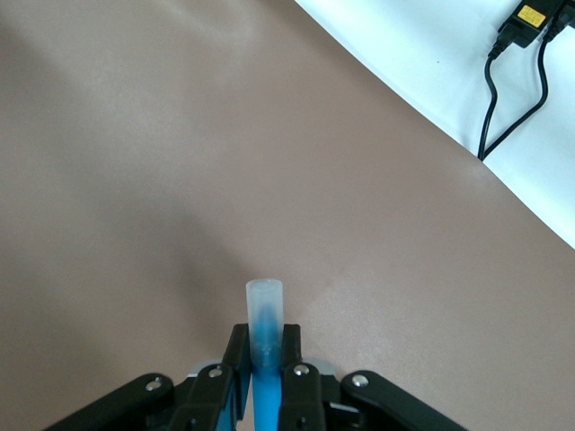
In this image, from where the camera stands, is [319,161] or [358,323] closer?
[358,323]

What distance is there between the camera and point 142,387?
0.107 m

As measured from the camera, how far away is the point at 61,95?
1.441 feet

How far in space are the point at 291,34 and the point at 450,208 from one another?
11.82 inches

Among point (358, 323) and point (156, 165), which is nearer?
point (358, 323)

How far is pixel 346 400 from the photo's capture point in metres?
0.107

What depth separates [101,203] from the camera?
0.410 metres

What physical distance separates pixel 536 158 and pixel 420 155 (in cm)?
14.9

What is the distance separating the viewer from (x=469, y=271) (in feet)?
1.282

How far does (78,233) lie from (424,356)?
41.4 cm

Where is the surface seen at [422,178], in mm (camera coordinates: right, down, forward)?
(159, -46, 414)

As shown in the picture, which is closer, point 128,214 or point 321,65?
point 128,214

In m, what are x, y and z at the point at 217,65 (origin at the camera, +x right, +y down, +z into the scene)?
(-0.093, -0.196, 0.447)

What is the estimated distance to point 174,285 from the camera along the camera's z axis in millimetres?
390

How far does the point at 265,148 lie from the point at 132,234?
18.6 centimetres

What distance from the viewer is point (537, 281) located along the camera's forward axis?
388 millimetres

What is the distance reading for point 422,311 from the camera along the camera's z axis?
38.3 cm

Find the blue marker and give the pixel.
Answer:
(266, 315)
